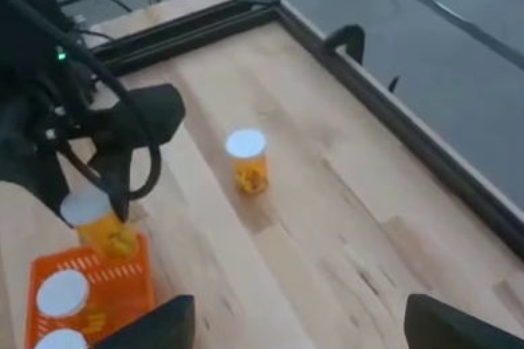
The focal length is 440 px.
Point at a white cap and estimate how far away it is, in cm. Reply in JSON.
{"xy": [63, 291], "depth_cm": 38.2}
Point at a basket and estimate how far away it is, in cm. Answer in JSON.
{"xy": [119, 278], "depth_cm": 45.5}
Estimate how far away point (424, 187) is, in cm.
49.7
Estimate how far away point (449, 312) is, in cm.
9.2
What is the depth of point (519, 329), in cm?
39.5
